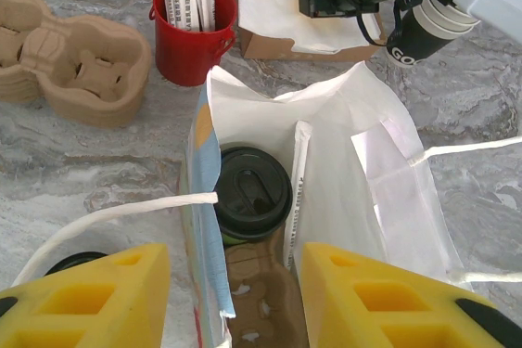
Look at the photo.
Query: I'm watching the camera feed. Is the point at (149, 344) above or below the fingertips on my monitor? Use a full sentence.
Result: In the picture, the point at (149, 344) is below the fingertips.
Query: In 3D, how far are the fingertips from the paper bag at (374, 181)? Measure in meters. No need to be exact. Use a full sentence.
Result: The distance from the fingertips to the paper bag at (374, 181) is 0.18 meters.
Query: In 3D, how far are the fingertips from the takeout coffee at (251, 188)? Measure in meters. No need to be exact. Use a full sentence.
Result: The distance from the fingertips to the takeout coffee at (251, 188) is 0.24 meters.
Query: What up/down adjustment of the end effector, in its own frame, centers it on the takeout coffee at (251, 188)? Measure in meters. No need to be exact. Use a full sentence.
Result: The gripper's vertical error to the takeout coffee at (251, 188), expressed in its own frame, is 0.12 meters down.
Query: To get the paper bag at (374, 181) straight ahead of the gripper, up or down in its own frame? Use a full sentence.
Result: In gripper coordinates, pointing straight at the paper bag at (374, 181) requires the gripper to move down.
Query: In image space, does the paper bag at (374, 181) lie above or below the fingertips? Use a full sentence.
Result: The paper bag at (374, 181) appears above the fingertips in the image.
